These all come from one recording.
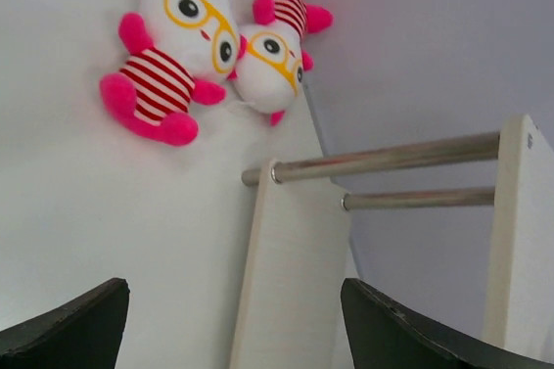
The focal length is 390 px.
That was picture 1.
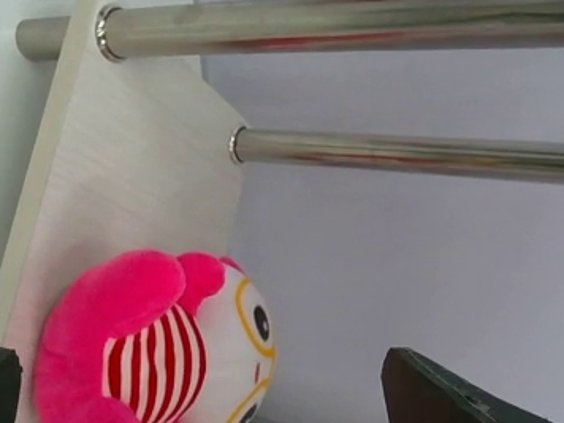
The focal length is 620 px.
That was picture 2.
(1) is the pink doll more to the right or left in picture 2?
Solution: left
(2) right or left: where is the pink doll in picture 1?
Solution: left
